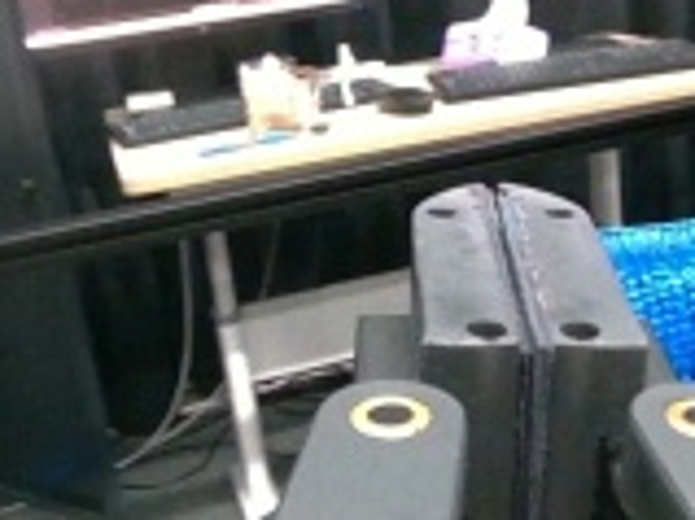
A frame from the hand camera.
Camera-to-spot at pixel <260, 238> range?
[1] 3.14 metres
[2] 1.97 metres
[2]
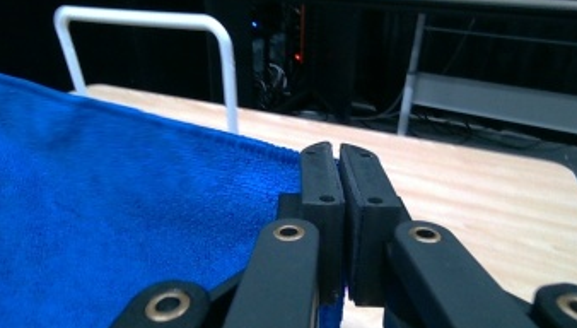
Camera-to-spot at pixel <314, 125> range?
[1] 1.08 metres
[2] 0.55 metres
[2]
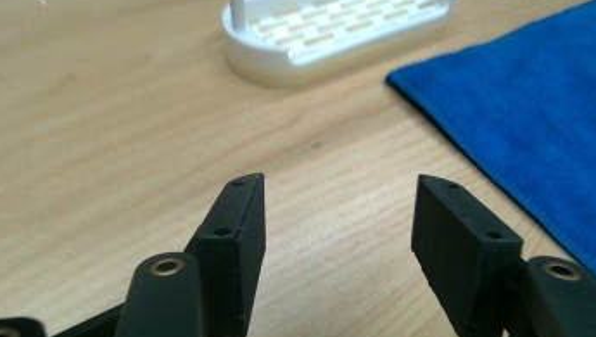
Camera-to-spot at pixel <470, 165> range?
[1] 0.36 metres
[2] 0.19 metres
[2]
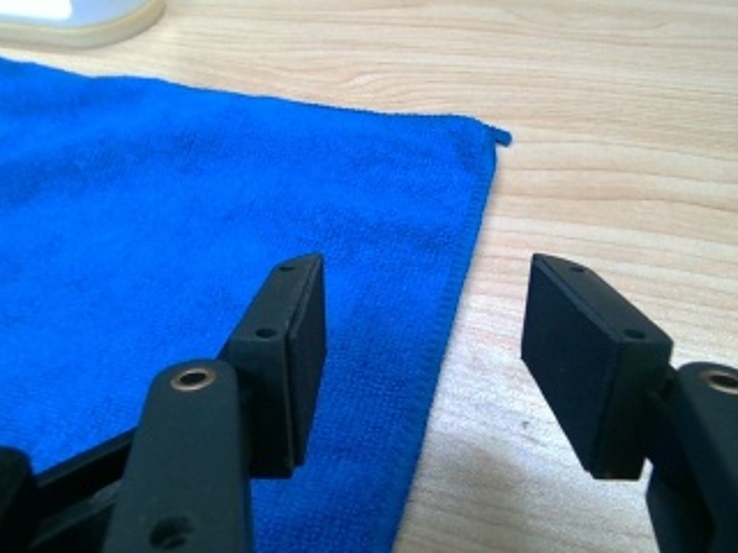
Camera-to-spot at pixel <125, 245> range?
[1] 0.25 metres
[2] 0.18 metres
[2]
